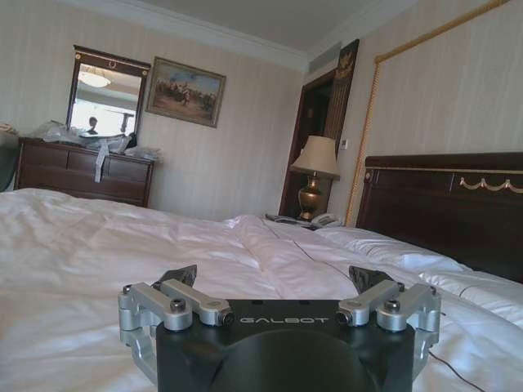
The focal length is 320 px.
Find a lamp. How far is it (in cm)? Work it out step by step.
Location: (316, 159)
Opposite edges: (310, 136), (318, 204)
Size in pixels = √((318 - 310)² + (204 - 136)²) = 68 px
Physical size ≈ 58.6 cm
Depth = focal length · physical size / size in pixels = 320 · 58.6 / 68 = 275.8 cm
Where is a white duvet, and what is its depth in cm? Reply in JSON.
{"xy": [71, 251], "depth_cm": 85.1}
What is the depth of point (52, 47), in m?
3.257
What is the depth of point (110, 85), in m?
3.396
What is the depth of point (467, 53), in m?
1.730
